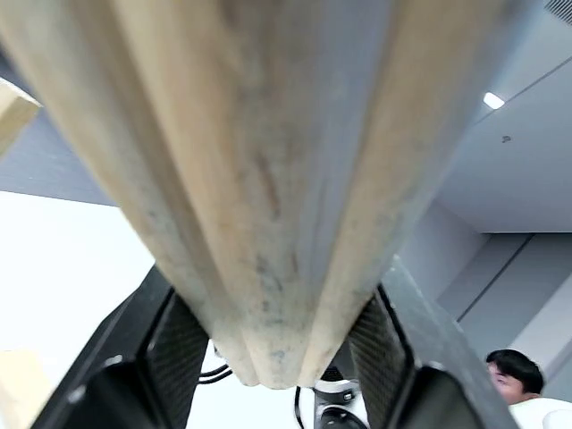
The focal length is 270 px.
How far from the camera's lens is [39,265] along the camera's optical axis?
388 mm

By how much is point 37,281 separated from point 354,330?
0.461 meters

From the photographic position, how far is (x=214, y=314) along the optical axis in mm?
66

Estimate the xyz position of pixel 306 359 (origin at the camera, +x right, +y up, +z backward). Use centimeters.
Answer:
(0.7, -4.3, -8.8)

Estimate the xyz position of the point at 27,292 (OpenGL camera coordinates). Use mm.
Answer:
(-328, -81, -340)

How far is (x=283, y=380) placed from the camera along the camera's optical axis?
106mm

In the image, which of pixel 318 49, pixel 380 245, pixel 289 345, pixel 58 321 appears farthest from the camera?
pixel 58 321

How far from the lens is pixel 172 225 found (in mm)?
46

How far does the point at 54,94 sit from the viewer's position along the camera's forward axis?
0.105 feet

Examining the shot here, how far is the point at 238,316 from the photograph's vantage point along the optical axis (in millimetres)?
66

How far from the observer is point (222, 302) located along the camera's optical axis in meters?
0.062

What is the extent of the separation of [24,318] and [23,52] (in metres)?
0.412

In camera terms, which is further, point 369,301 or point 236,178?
point 369,301

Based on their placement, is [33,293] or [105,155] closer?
[105,155]

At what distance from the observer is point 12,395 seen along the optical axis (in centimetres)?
22.3

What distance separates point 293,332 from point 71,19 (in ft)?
0.223

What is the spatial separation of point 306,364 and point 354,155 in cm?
7.9

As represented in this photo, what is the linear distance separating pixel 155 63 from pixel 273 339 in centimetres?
6.5

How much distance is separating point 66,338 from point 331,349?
38.5 cm

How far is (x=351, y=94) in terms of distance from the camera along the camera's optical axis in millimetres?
31

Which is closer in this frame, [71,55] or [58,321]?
[71,55]

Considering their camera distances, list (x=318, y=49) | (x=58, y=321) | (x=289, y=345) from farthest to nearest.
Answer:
(x=58, y=321)
(x=289, y=345)
(x=318, y=49)

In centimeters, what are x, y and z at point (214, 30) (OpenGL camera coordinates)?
(-0.7, 1.9, -2.6)
